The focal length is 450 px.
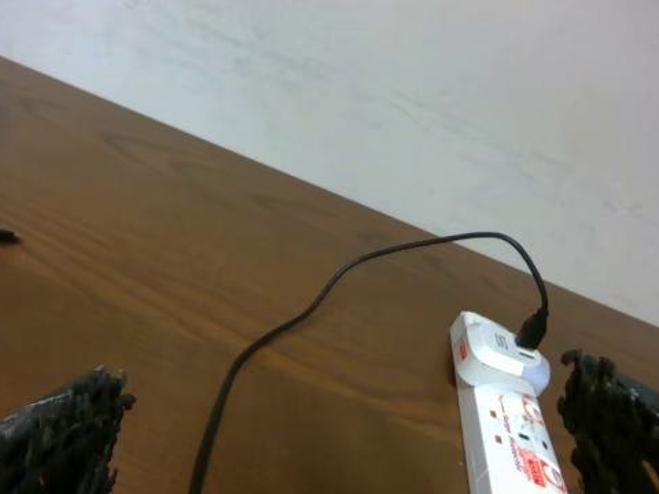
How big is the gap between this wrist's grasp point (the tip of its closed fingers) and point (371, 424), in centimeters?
23.0

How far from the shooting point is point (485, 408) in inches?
12.69

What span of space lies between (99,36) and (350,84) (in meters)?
0.332

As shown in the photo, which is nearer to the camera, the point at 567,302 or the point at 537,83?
the point at 537,83

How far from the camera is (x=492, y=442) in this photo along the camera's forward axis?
0.298 metres

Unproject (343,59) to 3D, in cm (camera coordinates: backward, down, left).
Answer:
(-53.5, -22.6, -1.8)

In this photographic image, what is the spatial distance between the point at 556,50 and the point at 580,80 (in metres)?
0.046

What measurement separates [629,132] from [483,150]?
0.553 ft

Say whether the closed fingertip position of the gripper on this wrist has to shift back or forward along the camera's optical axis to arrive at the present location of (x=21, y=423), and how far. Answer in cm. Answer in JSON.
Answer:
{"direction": "back", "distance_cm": 2.4}

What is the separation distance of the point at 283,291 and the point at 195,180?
0.202 meters

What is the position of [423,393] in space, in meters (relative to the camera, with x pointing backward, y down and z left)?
(-0.347, 0.114, -0.073)

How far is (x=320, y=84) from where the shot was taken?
0.552m

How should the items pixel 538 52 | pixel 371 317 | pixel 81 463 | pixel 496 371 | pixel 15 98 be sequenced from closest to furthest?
1. pixel 81 463
2. pixel 496 371
3. pixel 371 317
4. pixel 538 52
5. pixel 15 98

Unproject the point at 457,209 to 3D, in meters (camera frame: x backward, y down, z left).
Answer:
(-0.601, -0.051, -0.174)

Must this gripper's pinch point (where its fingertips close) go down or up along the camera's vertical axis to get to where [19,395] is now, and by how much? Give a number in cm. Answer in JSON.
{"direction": "down", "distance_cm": 4.8}

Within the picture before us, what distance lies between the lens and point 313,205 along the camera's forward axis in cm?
56.0

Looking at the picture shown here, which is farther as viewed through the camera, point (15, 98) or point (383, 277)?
point (15, 98)

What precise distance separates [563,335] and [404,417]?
0.875ft

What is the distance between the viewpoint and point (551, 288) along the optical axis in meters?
0.581

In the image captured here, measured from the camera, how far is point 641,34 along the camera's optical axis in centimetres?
48.3

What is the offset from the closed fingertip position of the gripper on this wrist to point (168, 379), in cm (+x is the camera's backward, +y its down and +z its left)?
(-18.9, 5.0, 10.3)

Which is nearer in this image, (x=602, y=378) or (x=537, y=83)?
(x=602, y=378)

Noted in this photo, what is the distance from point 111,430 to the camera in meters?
0.092

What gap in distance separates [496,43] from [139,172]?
1.402 feet

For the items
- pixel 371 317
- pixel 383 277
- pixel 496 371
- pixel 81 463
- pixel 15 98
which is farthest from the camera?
pixel 15 98

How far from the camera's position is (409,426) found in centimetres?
31.5

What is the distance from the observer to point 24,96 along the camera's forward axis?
0.548 meters
